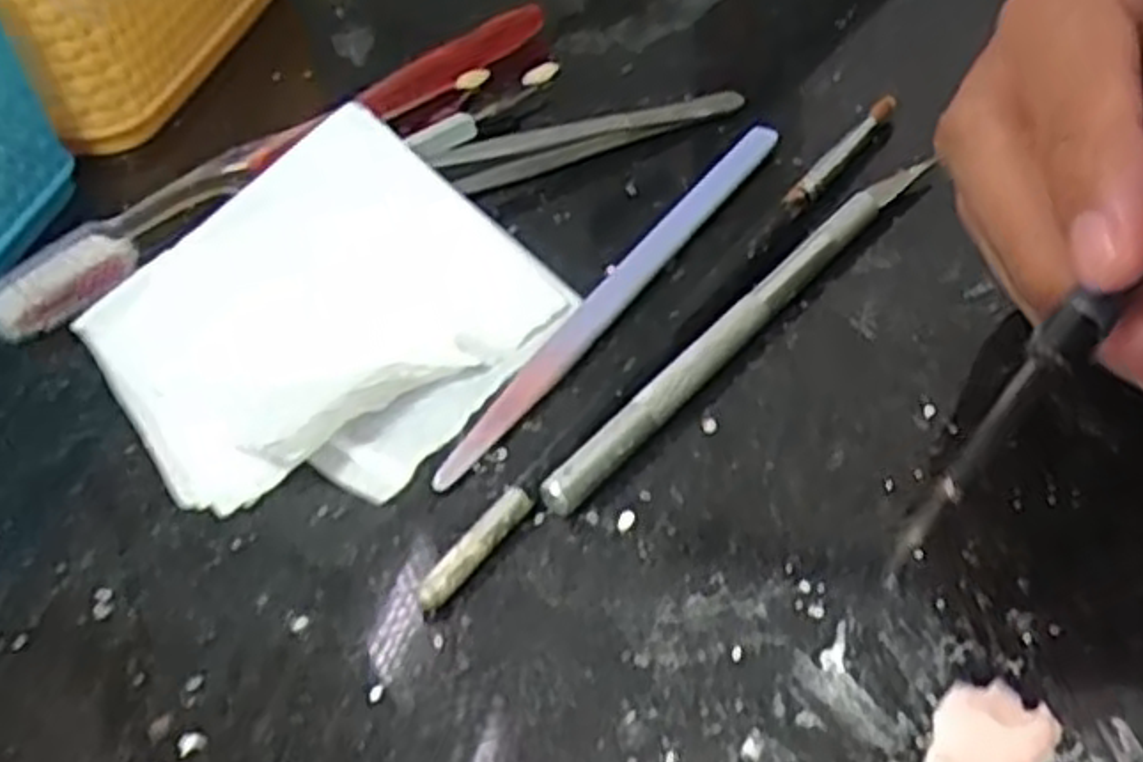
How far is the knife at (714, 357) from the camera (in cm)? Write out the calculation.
Edges: (553, 514), (920, 161)
Real size across the line of sight ≈ 11.6 cm
Size in the image = sqrt((920 - 553)^2 + (514 - 161)^2) = 509 px
Focal length ≈ 1110 px
Distance = focal length * real size / size in the image = 1110 * 11.6 / 509 = 25.3 cm
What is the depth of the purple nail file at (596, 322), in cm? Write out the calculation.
Edges: (768, 127), (434, 491)
Real size across the line of sight ≈ 11.9 cm
Size in the image = sqrt((768 - 434)^2 + (491 - 127)^2) = 494 px
Distance = focal length * real size / size in the image = 1110 * 11.9 / 494 = 26.7 cm
